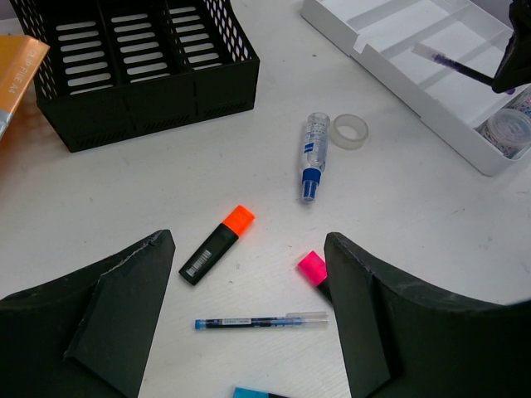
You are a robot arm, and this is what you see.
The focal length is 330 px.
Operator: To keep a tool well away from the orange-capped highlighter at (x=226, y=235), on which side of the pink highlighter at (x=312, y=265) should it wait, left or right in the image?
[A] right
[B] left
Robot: [A]
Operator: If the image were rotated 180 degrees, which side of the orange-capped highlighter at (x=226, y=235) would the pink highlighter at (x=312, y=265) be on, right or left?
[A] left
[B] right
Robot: [A]
